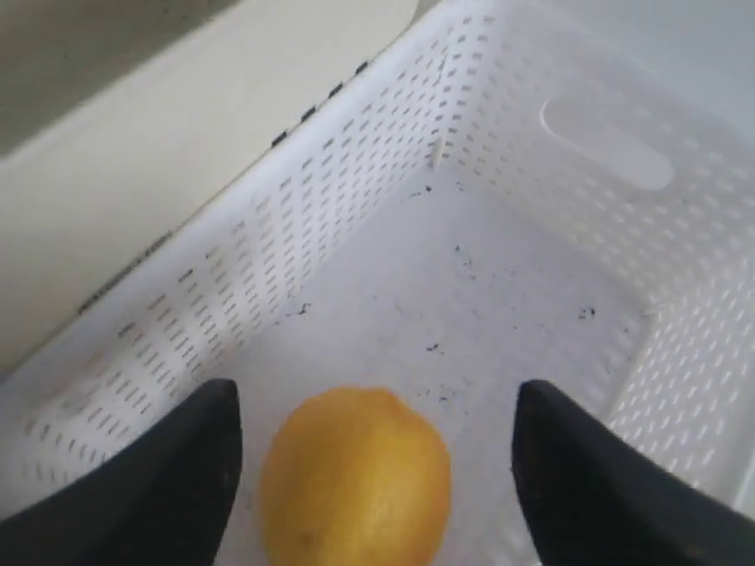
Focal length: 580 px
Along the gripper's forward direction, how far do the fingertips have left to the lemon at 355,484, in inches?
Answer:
about 1.1 inches
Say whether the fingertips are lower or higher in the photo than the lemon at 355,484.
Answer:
higher
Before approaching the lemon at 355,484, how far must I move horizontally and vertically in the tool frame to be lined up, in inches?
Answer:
0.3 inches to the left / 1.6 inches down
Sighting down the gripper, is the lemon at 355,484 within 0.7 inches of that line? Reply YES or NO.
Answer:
NO
